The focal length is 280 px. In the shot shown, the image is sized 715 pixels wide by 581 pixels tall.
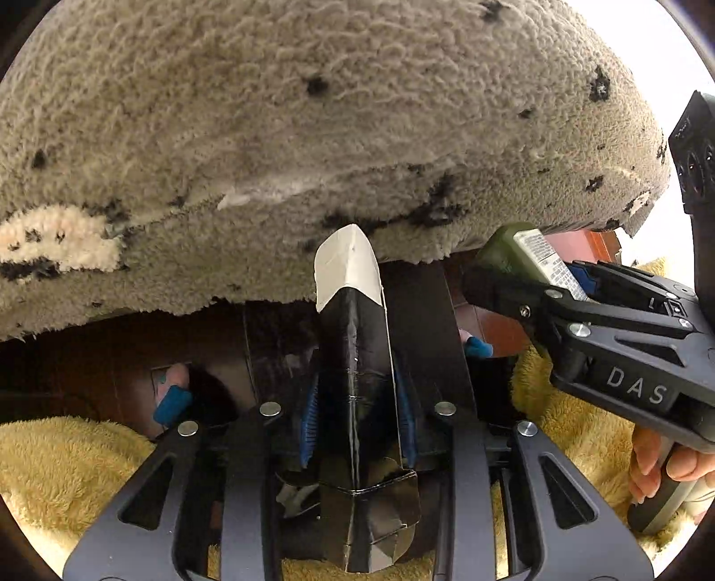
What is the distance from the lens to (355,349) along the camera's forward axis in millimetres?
90

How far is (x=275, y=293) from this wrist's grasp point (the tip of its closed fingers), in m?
0.07

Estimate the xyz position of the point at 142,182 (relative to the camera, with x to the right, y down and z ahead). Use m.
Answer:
(-0.074, -0.036, 0.068)

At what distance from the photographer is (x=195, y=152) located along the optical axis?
0.07m

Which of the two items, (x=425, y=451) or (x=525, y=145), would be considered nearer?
(x=425, y=451)

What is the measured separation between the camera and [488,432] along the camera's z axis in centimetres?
6.7

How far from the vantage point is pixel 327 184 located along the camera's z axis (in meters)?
0.10

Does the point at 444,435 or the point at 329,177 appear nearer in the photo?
the point at 444,435

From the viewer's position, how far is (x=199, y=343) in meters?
0.35

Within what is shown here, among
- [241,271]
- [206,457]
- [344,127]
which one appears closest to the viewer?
[206,457]

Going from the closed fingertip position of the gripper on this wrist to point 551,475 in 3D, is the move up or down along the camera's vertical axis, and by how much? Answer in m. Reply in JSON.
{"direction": "down", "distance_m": 0.017}

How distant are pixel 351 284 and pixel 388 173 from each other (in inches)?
2.00

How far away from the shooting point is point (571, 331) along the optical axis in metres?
0.06

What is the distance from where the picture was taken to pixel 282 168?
8.9 cm

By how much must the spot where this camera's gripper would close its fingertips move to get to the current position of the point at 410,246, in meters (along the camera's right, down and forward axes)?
(0.035, -0.062, 0.049)

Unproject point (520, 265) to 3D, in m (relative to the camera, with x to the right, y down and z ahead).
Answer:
(0.070, -0.010, 0.105)

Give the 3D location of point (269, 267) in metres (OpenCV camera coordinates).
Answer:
(-0.048, -0.011, 0.143)

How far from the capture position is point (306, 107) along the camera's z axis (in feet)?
0.23

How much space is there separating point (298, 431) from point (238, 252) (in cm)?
8.9

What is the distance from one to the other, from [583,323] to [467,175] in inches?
3.65

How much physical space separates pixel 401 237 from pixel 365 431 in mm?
118

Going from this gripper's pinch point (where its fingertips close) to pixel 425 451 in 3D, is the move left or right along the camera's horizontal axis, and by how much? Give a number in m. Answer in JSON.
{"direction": "right", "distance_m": 0.018}

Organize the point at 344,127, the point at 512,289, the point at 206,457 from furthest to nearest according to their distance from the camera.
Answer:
the point at 512,289 → the point at 344,127 → the point at 206,457

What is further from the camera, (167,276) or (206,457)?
(167,276)

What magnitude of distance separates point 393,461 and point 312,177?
0.11 metres

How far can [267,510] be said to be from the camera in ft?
0.14

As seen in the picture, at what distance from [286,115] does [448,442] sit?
106 mm
